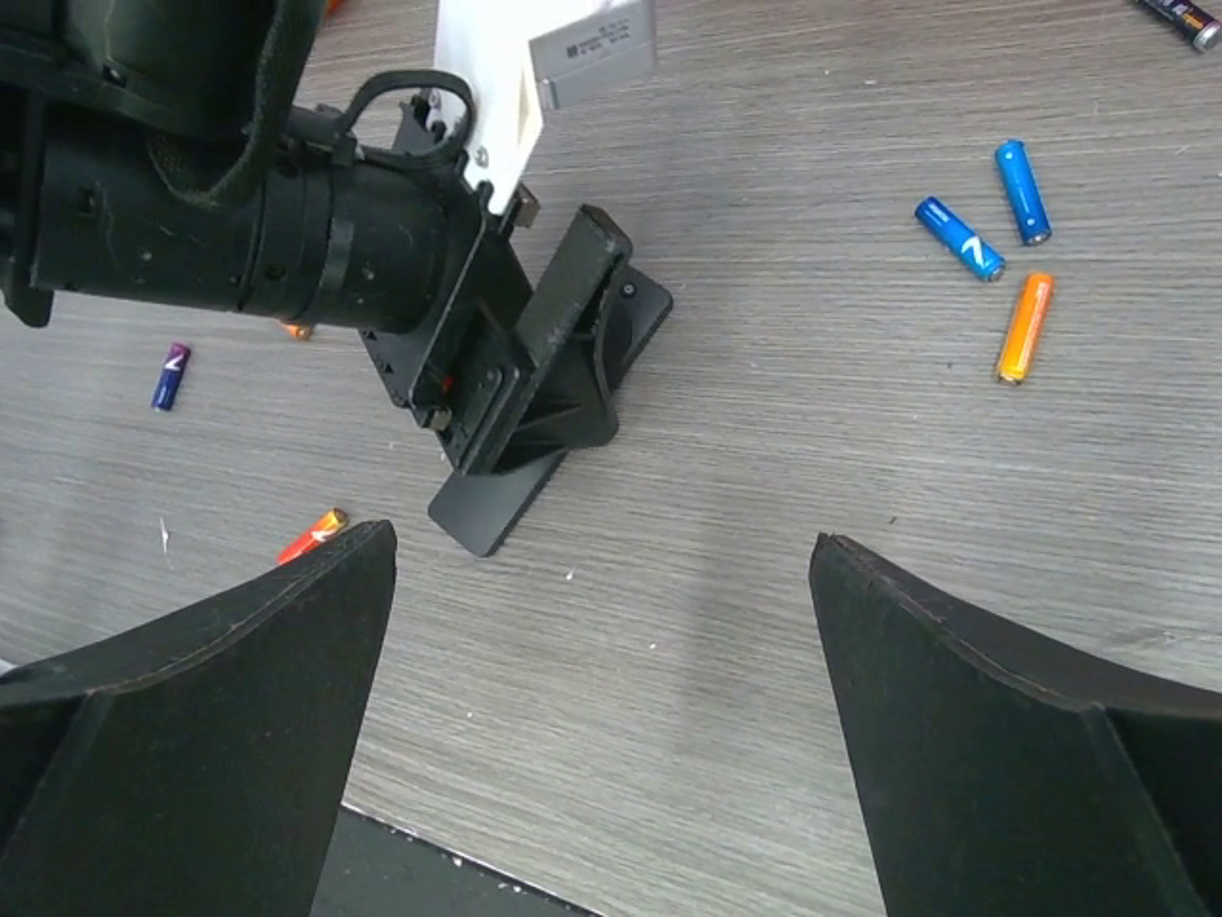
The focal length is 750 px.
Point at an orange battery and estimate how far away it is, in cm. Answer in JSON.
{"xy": [1033, 304], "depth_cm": 27.4}
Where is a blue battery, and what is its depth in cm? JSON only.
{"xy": [982, 258], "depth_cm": 28.5}
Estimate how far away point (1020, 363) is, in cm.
27.2
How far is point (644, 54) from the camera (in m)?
0.208
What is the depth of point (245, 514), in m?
0.417
